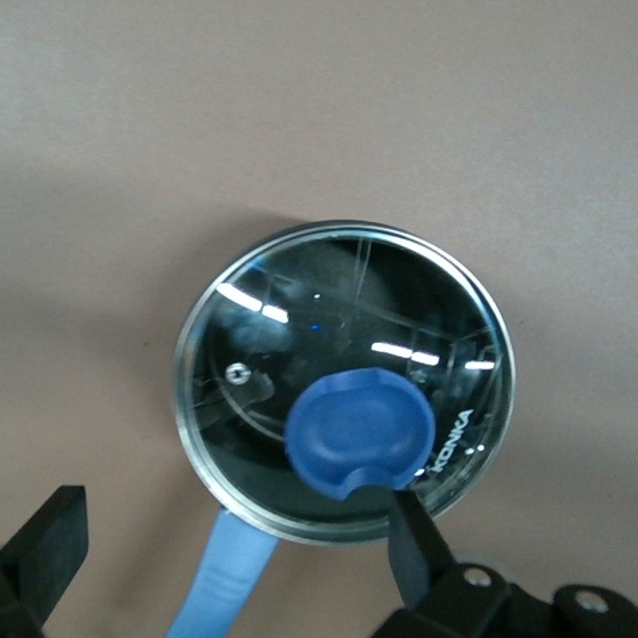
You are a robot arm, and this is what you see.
the lid at (330, 298) how wide
A rough figure will do. Write numbers in words. -> seventeen centimetres
